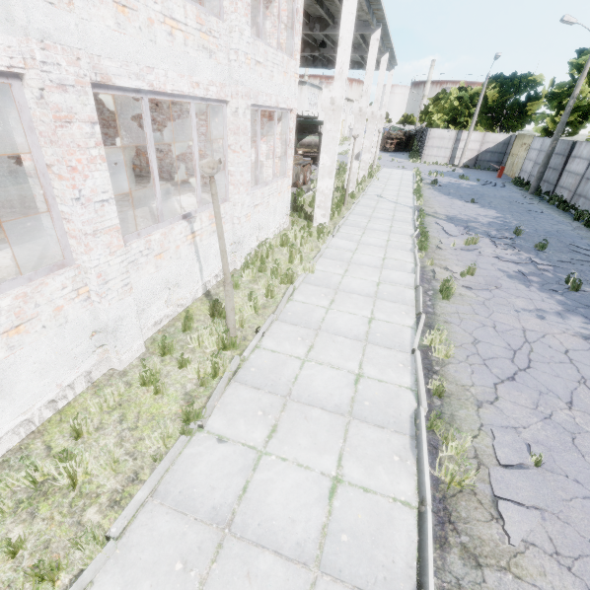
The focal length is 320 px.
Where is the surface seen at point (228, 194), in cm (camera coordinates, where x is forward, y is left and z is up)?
(810, 171, 256)

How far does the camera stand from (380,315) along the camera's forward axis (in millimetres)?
7453

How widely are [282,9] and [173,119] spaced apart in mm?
5425

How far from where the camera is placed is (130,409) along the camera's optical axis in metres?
4.60

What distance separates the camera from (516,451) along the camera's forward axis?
4465 millimetres

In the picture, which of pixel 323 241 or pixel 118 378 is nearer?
pixel 118 378

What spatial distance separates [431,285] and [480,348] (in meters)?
2.83

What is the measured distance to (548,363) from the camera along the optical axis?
20.8 ft

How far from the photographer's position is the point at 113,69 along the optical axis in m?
4.26

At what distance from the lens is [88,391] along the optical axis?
15.9 feet

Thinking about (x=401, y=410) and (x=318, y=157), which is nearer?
(x=401, y=410)

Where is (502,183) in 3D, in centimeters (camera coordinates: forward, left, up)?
(2806, -1812, 976)

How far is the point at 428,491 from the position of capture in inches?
148

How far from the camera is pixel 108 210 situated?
438 centimetres

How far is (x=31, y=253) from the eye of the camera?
622cm

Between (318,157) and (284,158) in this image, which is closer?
(284,158)

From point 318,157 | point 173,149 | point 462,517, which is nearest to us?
point 462,517

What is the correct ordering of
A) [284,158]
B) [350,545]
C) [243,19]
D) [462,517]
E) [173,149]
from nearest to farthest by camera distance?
1. [350,545]
2. [462,517]
3. [243,19]
4. [284,158]
5. [173,149]

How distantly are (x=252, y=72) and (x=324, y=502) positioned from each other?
892 cm

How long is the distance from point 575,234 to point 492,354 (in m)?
13.2

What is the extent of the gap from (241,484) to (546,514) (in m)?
3.66

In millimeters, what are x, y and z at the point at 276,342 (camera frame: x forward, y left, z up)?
(6245, 368, -956)

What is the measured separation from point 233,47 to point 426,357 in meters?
7.45
